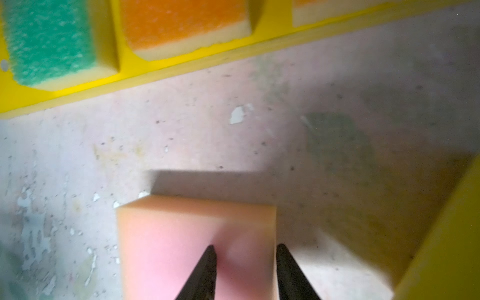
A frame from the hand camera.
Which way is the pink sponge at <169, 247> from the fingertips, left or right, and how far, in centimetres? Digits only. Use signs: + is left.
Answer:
4.2
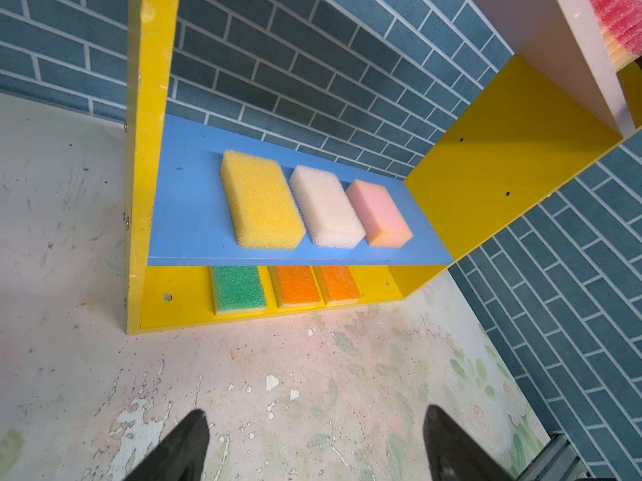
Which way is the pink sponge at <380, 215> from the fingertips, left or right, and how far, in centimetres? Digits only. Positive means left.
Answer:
-10.1
